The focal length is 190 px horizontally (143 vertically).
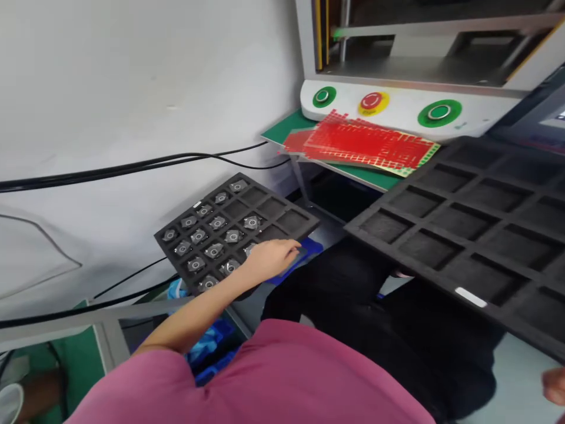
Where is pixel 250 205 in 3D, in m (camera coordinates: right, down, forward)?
(-0.086, -0.024, 0.488)

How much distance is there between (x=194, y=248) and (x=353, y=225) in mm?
382

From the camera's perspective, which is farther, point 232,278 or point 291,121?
point 291,121

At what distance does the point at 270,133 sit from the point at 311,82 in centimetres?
17.8

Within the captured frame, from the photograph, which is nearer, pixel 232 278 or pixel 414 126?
pixel 232 278

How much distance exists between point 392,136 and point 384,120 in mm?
56

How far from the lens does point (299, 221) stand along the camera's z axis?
451 mm

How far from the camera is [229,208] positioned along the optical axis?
502mm

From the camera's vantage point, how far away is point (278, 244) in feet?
1.063

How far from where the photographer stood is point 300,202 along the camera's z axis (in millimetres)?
1112

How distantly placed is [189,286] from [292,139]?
1.811 feet

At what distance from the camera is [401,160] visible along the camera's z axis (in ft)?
1.259

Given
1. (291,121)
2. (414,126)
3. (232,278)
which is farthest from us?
(291,121)

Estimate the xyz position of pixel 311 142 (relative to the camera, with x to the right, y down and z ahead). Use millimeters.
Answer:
(67, -219, 456)

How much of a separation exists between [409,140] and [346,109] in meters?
0.169

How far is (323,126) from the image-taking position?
468mm

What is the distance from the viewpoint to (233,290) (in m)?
0.294

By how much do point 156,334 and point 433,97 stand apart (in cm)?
69.9

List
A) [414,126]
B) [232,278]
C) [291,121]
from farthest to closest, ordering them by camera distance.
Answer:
[291,121] → [414,126] → [232,278]

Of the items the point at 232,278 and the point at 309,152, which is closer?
the point at 232,278

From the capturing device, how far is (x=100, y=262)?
0.603 meters

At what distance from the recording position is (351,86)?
0.431 meters

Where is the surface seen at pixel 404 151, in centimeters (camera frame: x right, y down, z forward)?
(23.1, -15.4, 38.8)
